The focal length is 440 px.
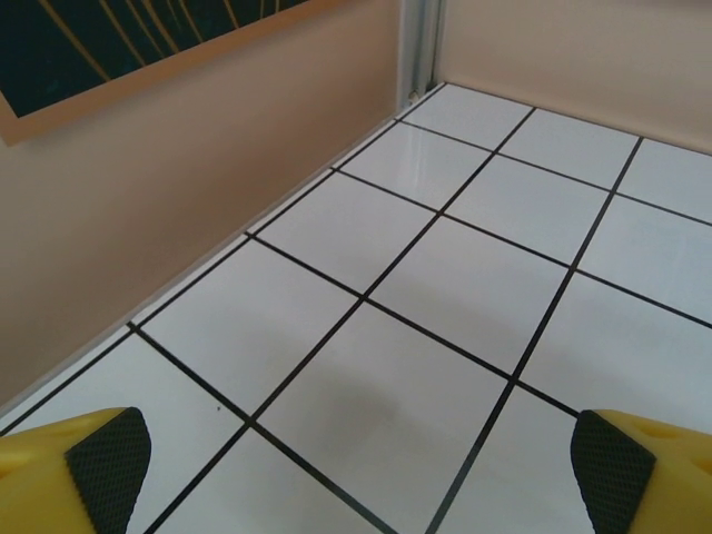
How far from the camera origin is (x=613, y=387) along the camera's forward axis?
0.233 metres

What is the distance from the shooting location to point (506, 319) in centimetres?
26.6

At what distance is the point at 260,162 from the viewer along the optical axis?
0.357 meters

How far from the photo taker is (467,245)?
1.018 ft

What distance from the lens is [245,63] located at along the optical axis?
1.038 ft

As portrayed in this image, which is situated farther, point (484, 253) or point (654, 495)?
point (484, 253)

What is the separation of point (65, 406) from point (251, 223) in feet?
0.548

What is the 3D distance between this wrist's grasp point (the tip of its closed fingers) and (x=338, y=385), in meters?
0.149

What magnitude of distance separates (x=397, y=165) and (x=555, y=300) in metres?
0.176

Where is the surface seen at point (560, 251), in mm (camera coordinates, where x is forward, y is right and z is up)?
(303, 143, 12)

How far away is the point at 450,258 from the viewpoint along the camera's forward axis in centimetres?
30.2

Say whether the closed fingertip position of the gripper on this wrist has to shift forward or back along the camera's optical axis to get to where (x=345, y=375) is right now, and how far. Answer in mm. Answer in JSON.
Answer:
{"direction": "forward", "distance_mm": 150}

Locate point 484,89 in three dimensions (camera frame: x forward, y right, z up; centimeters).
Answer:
(47.5, 14.2, 19.6)

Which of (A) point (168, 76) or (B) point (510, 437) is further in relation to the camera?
(A) point (168, 76)

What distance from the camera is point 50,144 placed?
0.235 meters

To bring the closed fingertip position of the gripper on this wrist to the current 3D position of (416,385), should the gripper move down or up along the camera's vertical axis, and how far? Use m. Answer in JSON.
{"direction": "down", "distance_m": 0.028}

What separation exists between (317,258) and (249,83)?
0.463ft

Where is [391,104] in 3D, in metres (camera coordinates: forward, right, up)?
(0.482, 0.041, 0.182)

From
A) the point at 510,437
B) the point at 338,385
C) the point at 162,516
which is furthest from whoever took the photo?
the point at 338,385

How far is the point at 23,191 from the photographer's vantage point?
23.2 cm

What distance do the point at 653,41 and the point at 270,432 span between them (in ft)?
1.439

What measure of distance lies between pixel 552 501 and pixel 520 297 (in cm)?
12.0

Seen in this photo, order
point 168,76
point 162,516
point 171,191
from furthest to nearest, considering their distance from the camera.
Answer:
1. point 171,191
2. point 168,76
3. point 162,516

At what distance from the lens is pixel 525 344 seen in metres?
0.253

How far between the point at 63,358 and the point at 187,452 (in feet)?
0.369

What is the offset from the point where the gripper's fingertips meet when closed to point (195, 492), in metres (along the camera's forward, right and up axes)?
(0.110, -0.075, -0.070)
